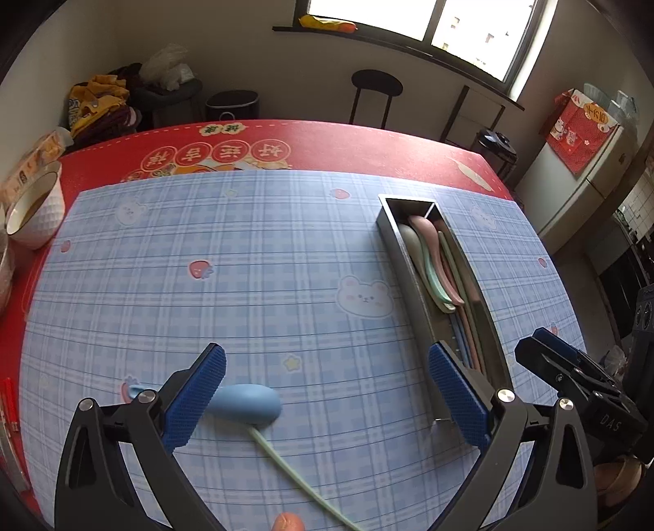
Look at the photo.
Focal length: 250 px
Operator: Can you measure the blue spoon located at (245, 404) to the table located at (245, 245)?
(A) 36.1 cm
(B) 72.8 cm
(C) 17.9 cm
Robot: (C)
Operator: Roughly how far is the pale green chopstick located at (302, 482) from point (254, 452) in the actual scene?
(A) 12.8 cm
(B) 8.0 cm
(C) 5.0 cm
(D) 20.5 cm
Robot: (C)
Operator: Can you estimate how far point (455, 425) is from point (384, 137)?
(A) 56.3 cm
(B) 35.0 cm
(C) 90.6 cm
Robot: (A)
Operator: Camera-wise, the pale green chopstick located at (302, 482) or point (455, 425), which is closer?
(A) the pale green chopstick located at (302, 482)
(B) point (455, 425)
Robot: (A)
